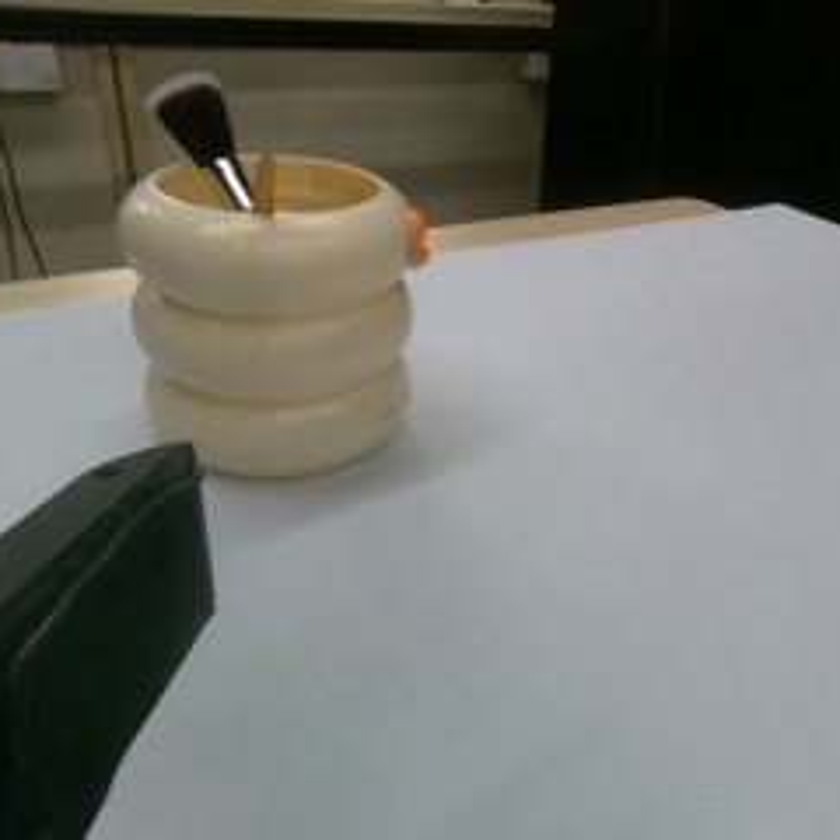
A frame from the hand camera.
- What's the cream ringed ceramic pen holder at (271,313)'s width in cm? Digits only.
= 9.6
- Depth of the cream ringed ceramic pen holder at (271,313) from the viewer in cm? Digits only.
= 24.6
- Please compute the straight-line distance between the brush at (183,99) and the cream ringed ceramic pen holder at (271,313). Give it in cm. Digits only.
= 9.0
